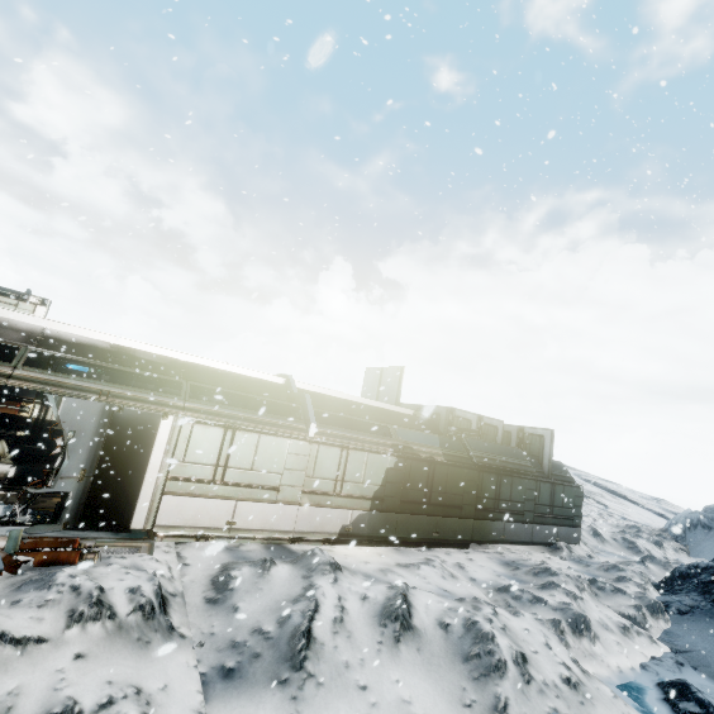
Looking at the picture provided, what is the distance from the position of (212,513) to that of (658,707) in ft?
35.2

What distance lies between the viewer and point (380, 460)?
13.2 metres

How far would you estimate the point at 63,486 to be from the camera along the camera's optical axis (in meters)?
8.55

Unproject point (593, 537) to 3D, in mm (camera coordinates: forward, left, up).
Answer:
(21417, -12310, -9433)

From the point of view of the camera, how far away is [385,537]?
1312 cm

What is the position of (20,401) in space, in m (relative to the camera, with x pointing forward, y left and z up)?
(15.08, 12.41, -1.69)

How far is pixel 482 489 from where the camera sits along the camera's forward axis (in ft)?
51.1

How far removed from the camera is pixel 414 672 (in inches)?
292

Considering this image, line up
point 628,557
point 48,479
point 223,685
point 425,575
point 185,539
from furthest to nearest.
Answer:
1. point 628,557
2. point 425,575
3. point 185,539
4. point 48,479
5. point 223,685

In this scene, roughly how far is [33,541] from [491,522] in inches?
554

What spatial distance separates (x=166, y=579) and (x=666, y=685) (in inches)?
440

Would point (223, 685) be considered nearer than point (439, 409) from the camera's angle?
Yes

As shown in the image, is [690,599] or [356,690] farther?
[690,599]

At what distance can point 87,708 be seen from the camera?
16.6 feet

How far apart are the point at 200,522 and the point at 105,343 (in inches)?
229

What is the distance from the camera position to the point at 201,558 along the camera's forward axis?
9.42 m

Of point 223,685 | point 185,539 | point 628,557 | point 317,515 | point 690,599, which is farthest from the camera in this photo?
point 628,557

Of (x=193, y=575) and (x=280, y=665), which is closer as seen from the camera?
(x=280, y=665)

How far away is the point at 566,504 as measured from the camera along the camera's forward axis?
18.3 metres

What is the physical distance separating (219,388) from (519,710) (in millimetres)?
9666

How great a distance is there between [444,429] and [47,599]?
14.2 meters

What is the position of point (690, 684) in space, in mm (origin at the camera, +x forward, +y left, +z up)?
(9064, -7273, -7143)

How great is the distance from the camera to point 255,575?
8685 millimetres
